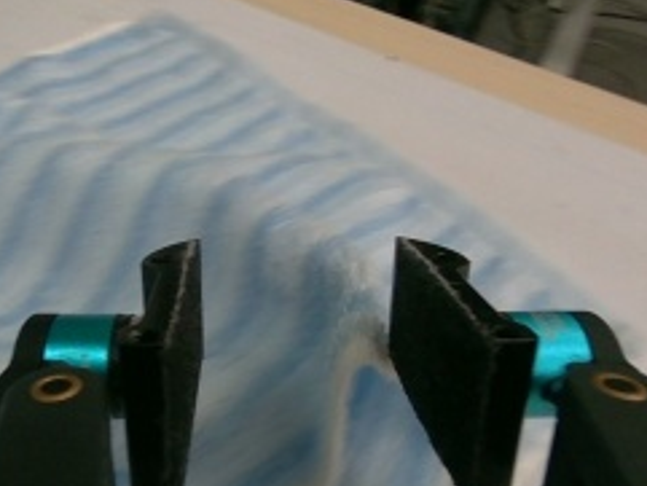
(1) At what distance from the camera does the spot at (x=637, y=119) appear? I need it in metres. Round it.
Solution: Around 0.29m
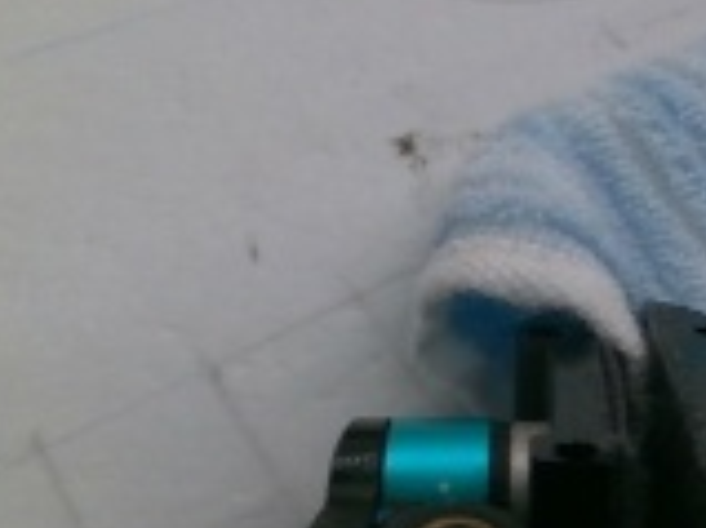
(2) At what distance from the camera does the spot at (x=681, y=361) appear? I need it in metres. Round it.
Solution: Around 0.09m
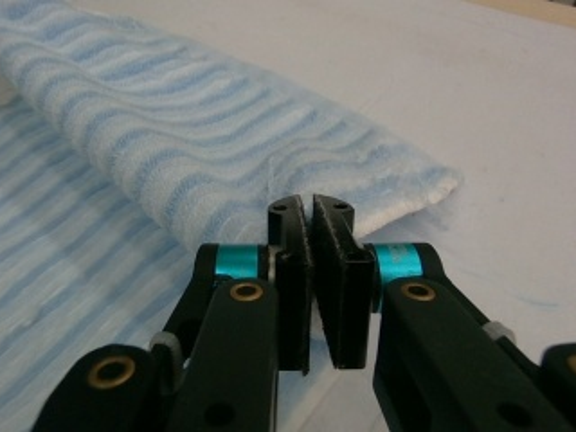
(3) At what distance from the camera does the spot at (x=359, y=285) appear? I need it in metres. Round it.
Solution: Around 0.08m
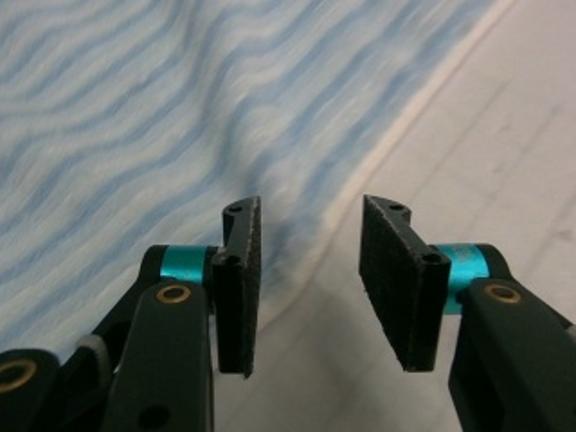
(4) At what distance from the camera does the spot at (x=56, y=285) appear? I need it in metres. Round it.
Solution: Around 0.12m
